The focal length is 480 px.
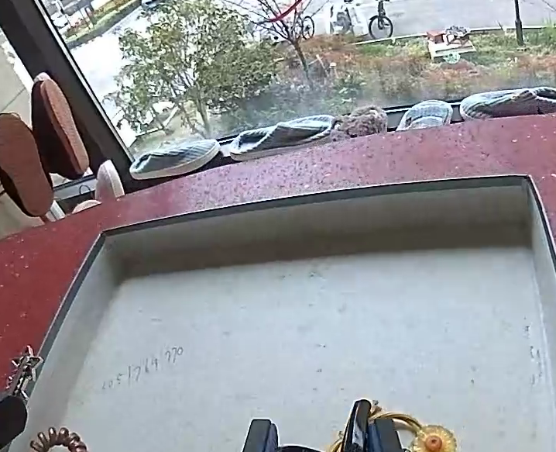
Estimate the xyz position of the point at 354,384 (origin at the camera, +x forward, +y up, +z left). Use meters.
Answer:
(0.217, -0.076, -0.036)

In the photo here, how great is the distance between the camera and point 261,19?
1005mm

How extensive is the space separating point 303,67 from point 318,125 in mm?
143

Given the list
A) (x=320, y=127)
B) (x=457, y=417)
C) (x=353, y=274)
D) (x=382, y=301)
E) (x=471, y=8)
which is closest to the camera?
(x=457, y=417)

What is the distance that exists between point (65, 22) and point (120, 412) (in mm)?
1125

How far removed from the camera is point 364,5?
3.066 ft

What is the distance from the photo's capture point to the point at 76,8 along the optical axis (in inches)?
40.55

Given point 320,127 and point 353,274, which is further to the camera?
point 320,127

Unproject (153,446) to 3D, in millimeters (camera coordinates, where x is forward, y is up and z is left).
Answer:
(229, -114, 69)

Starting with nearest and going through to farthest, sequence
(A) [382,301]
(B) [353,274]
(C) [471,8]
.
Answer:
(A) [382,301] → (B) [353,274] → (C) [471,8]

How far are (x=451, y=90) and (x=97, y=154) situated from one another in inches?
36.31

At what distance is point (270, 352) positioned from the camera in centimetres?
24.8

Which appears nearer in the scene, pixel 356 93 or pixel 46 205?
pixel 46 205

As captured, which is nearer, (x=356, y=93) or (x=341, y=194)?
(x=341, y=194)

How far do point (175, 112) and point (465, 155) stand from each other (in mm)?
1029

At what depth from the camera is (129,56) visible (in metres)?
1.123

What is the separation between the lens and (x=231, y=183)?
1.265 feet

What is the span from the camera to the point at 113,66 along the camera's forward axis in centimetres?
115.3

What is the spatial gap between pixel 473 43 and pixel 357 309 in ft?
2.961

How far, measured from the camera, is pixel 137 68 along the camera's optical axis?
1.148m

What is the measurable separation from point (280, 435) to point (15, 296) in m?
0.315

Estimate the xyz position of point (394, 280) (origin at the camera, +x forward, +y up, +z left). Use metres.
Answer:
(0.256, -0.029, -0.064)

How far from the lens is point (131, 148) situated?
134.0cm
